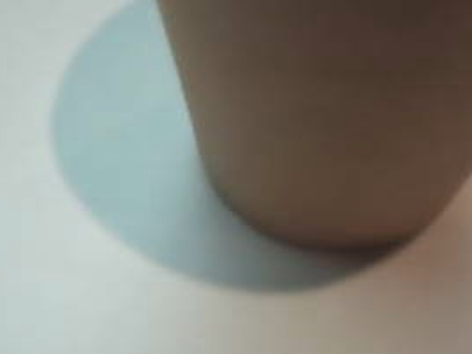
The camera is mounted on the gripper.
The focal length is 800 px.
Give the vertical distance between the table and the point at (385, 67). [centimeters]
roughly 6.0 centimetres
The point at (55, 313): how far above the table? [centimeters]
roughly 0.0 centimetres
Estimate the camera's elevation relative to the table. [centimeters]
roughly 13.2 centimetres
